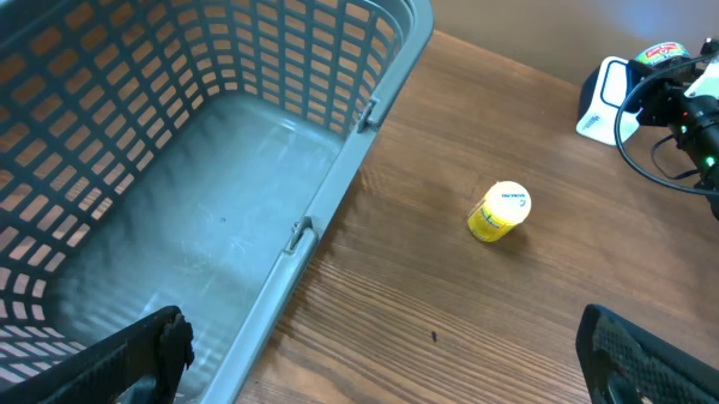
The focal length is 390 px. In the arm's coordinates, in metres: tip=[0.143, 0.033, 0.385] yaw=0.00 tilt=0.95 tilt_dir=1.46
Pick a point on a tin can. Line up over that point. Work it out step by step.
Tin can: at (501, 210)
Spot straight below the gripper: (325, 378)
Error right in the image ≈ 0.200 m
Error up in the image ≈ 0.191 m
Image right, in the arm's axes = (cos(yaw), sin(yaw)) = (cos(0.00), sin(0.00)) = (1.000, 0.000)
Image up, in the arm's axes = (-sin(yaw), cos(yaw)) = (0.000, 1.000)
Move = error right × image right + error up × image up = 0.200 × (1.000, 0.000) + 0.191 × (0.000, 1.000) = (0.200, 0.191) m
Goal = tip + move = (0.143, 0.033) + (0.200, 0.191) = (0.343, 0.224) m
Length of the move = √(0.200² + 0.191²) = 0.277 m
Lined up already (within 0.02 m)? 0.277 ≥ 0.02, so no
